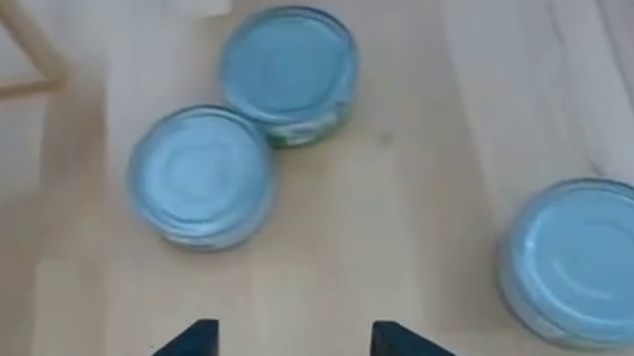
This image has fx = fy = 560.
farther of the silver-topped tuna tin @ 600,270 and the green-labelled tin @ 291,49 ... the green-labelled tin
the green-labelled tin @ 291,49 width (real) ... 8.2cm
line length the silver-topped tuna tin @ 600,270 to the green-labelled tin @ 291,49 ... 21.0cm
